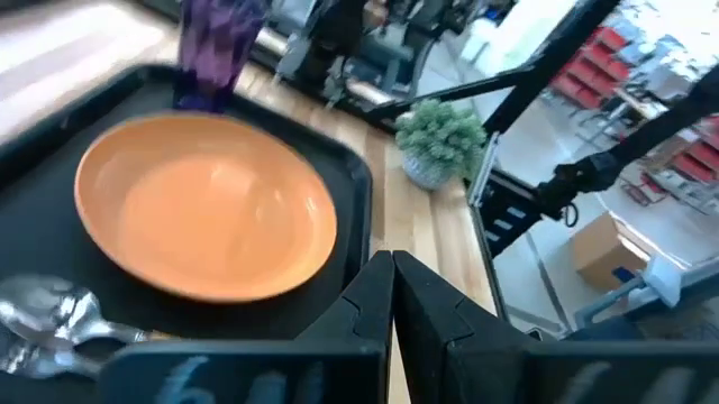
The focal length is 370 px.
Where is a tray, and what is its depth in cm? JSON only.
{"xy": [48, 246], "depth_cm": 29.1}
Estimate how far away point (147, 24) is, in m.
0.589
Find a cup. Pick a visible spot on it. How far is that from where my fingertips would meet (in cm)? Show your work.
Where the fingertips would meet: at (395, 269), depth ≈ 11.0 cm
Cup: at (223, 23), depth ≈ 40.0 cm
Forward = object depth - fingertip depth = 40.0 - 11.0 = 29.0 cm
Right of the fingertips ≈ -16.4 cm
Down from the fingertips ≈ -22.2 cm
Straight-line distance = √(forward² + right² + down²) = √(29.0² + (-16.4)² + (-22.2)²) = 40.0 cm
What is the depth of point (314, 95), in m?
0.683
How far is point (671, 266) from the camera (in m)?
1.146
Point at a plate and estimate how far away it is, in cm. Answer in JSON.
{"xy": [203, 201], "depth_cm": 39.2}
